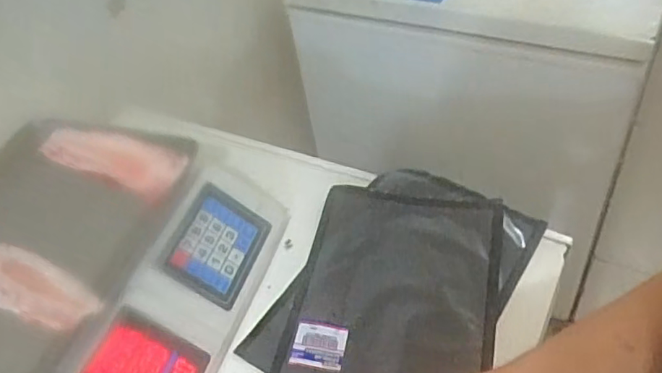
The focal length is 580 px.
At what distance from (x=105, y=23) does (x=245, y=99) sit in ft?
1.02

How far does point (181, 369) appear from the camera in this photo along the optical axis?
0.54 m

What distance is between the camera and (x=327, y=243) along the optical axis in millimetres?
655

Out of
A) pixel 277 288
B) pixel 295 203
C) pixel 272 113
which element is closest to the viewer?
pixel 277 288

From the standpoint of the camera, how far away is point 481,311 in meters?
0.58

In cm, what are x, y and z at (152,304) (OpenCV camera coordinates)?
(-17.2, 11.4, 55.7)

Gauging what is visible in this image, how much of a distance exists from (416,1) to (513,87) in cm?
22.5

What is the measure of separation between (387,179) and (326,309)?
181mm

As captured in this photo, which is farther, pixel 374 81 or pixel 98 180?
pixel 374 81

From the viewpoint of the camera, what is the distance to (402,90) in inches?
45.60

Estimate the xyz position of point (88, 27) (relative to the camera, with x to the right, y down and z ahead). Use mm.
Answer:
(-457, -300, 1087)

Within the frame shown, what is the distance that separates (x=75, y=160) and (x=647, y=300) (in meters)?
0.57

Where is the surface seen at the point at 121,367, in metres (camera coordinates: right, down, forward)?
(-0.187, 0.162, 0.515)

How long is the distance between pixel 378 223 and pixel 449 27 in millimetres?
458

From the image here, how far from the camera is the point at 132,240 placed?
1.925ft

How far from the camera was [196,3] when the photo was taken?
41.92 inches

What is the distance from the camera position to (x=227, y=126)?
1.27 meters

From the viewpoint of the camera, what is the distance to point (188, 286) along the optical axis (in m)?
0.59

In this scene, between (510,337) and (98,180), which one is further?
(98,180)

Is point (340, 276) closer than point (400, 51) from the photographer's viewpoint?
Yes

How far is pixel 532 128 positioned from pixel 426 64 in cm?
24.5

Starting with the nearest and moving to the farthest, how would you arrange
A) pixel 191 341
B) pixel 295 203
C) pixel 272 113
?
pixel 191 341 < pixel 295 203 < pixel 272 113

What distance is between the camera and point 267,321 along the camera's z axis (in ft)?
1.96
